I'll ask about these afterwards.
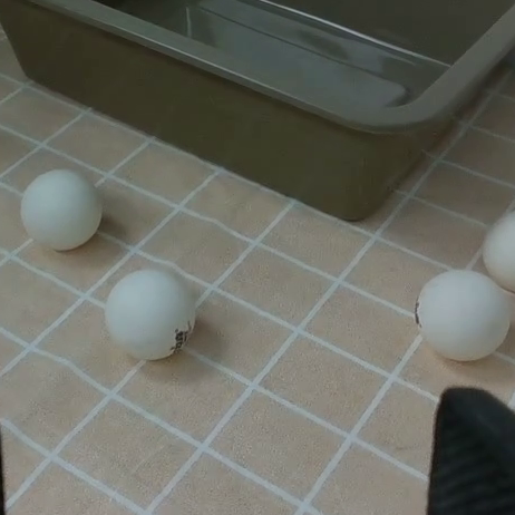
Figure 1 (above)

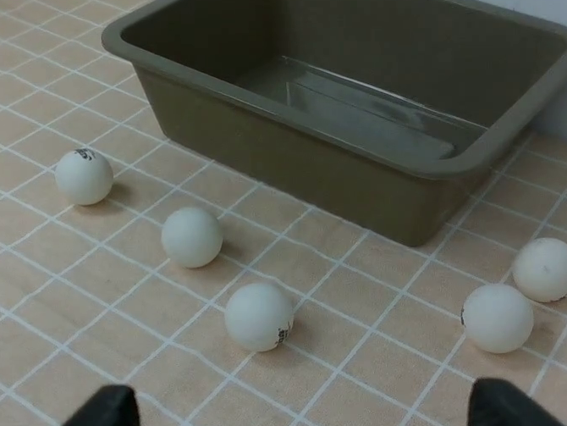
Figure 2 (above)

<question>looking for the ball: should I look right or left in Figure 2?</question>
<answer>Right</answer>
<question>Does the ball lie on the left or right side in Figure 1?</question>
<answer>Left</answer>
